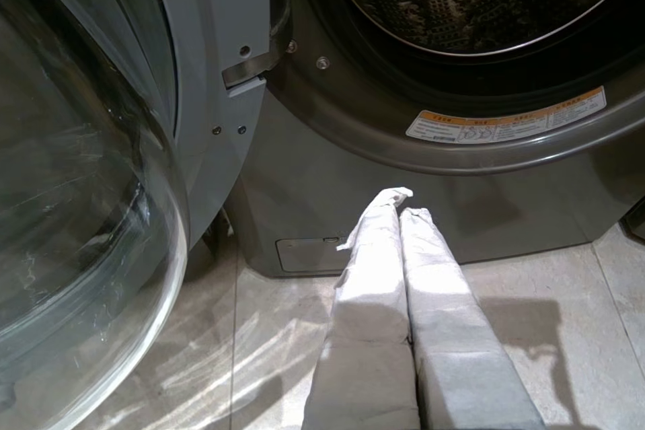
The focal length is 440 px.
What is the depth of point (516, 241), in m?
0.736
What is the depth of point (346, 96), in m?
0.456
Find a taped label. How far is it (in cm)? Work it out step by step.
Position in the image: (436, 127)
Edges: (406, 133), (605, 107)
Apparent size = √((605 − 406)² + (133 − 107)²) = 201 px
Physical size ≈ 24.1 cm
Distance = focal length × physical size / apparent size = 440 × 24.1 / 201 = 52.8 cm
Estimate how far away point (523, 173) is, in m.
0.565
